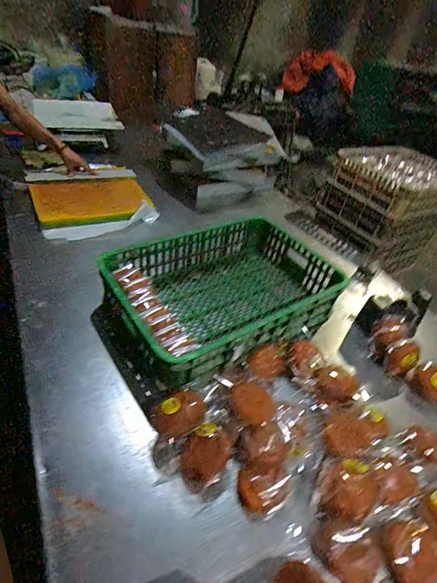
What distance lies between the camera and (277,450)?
0.663m

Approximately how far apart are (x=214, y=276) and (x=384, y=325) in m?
0.523

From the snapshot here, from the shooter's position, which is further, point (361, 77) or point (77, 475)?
point (361, 77)

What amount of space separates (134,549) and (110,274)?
60.4 cm

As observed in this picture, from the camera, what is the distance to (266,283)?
1135 millimetres

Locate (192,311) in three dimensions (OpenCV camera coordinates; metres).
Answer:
(-0.078, 0.059, 1.008)

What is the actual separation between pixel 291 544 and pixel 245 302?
0.631 m

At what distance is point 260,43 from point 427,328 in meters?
1.161

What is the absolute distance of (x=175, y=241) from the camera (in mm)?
1044

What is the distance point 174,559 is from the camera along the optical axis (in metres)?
0.574

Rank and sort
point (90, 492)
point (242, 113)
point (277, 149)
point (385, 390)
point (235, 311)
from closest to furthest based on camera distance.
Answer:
point (90, 492) → point (385, 390) → point (235, 311) → point (242, 113) → point (277, 149)

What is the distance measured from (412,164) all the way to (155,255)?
153.0cm

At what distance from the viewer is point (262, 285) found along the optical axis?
3.697 ft

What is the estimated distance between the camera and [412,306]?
40.76 inches

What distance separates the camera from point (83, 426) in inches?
28.36

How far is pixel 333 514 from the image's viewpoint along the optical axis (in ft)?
1.945

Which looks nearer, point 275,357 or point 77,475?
point 77,475

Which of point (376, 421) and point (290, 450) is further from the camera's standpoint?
point (376, 421)

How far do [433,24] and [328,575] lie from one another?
6.554ft

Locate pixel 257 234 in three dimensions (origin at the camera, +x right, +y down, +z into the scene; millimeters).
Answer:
(139, -203, 1217)

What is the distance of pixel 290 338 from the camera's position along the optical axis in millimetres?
935

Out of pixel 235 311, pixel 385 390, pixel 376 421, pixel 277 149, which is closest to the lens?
pixel 376 421

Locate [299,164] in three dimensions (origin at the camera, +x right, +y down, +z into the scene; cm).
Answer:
(40.0, -62.7, 168.4)
